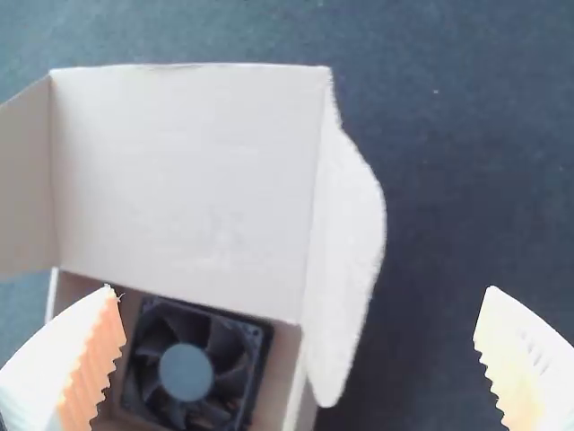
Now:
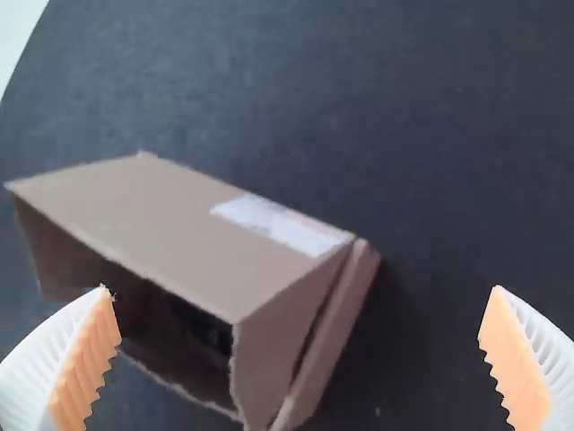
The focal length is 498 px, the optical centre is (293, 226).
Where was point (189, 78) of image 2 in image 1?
hidden
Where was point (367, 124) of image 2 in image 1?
hidden
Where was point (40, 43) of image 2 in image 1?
out of view
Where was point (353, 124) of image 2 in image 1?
hidden
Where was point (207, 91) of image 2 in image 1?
hidden
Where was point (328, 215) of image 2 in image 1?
hidden
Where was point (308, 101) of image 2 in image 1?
hidden
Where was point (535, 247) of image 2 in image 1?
[521, 275]
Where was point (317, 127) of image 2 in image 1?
hidden
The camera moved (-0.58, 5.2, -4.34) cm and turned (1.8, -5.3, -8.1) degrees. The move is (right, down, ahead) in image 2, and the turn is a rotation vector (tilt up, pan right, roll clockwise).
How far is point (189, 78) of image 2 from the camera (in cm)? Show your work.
In image 1: hidden, so can't triangulate
Depth ≈ 45.4 cm
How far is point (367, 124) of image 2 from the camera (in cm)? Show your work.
In image 1: hidden, so can't triangulate
Depth ≈ 39.4 cm
